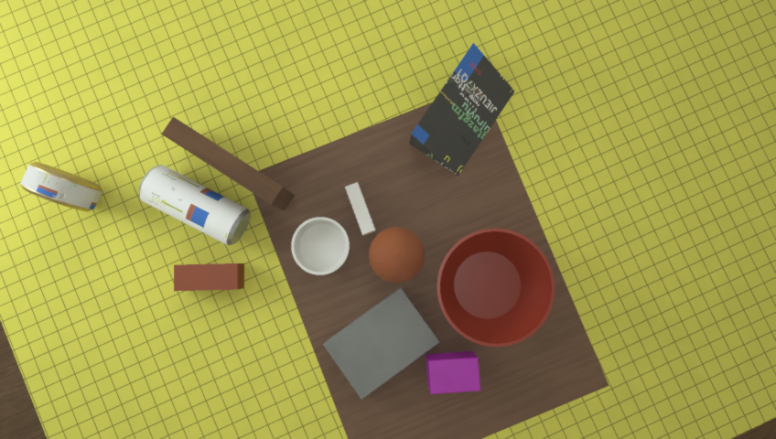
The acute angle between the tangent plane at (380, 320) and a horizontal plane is 0 degrees.
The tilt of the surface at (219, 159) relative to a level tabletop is 0 degrees.
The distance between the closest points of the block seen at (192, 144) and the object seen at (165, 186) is 0.9 inches.
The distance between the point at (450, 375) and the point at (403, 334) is 3.0 inches.
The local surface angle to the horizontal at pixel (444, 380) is 0 degrees.
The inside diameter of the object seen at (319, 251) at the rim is 2.7 inches.
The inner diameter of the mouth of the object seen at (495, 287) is 5.3 inches.
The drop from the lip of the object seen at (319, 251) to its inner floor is 0.8 inches.
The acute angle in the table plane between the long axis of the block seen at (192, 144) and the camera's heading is 60 degrees.
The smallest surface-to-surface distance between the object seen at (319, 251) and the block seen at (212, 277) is 2.7 inches.
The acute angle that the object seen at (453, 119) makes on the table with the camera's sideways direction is 56 degrees.
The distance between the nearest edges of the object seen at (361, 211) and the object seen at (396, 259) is 0.3 inches.
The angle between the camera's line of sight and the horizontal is 86 degrees.
